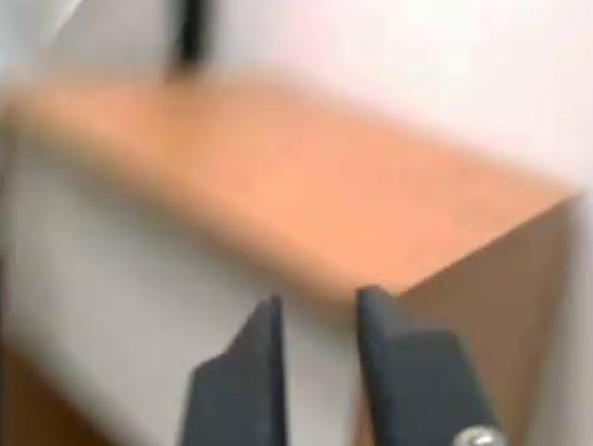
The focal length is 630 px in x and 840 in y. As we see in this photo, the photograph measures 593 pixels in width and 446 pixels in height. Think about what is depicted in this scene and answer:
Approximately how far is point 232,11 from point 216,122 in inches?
11.64

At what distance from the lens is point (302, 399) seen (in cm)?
35.4

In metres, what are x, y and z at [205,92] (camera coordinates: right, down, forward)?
(-0.090, -0.096, 0.621)

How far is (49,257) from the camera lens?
0.503 metres

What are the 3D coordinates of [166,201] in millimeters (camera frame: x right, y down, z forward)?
(-77, -9, 370)

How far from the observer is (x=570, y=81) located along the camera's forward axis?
548 millimetres

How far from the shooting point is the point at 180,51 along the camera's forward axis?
31.22 inches

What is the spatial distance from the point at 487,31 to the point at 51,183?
0.398 meters

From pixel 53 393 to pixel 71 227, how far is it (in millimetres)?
237

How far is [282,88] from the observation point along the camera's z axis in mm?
702

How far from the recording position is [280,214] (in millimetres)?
369

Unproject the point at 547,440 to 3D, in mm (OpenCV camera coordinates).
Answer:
(238, 155, 596)

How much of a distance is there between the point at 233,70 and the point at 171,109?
263 mm

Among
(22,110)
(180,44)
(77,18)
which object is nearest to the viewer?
(22,110)

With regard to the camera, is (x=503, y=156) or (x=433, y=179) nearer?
(x=433, y=179)

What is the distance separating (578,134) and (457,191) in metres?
0.146

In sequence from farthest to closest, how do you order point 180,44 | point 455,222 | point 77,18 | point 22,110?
point 180,44 → point 77,18 → point 22,110 → point 455,222

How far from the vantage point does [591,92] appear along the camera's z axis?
0.538 m

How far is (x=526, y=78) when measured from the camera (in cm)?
57.2

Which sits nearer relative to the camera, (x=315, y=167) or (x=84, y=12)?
(x=315, y=167)

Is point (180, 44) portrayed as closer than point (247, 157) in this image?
No

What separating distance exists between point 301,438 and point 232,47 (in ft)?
1.698

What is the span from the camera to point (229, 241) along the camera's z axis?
1.120 feet
